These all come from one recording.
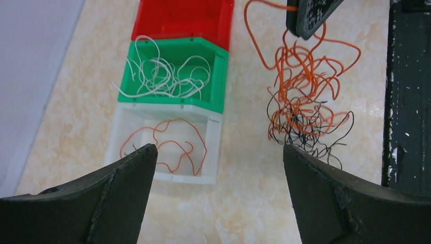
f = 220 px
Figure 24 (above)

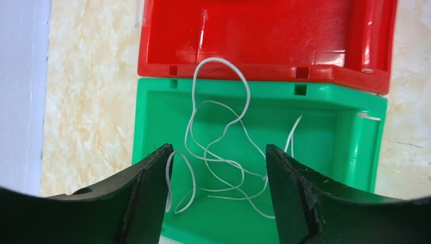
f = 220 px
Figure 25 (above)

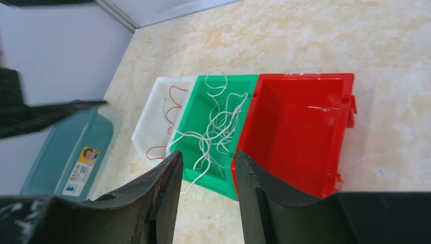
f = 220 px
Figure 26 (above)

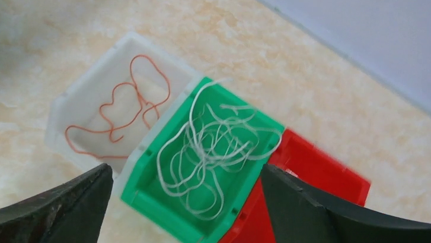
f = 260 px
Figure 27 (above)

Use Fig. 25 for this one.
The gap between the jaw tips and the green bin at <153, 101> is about 0.070 metres.
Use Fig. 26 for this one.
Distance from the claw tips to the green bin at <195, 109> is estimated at 0.241 metres.
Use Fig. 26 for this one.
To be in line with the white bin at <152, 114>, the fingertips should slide 0.126 metres left.
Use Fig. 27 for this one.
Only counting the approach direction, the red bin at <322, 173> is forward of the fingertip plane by 0.080 metres.
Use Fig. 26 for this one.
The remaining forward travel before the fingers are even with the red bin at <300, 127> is 0.130 metres.
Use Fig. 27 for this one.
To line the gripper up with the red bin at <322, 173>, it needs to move 0.159 metres right.
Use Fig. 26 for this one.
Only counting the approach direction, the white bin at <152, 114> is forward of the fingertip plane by 0.229 metres.
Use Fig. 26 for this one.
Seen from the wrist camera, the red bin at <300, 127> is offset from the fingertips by 0.133 metres right.
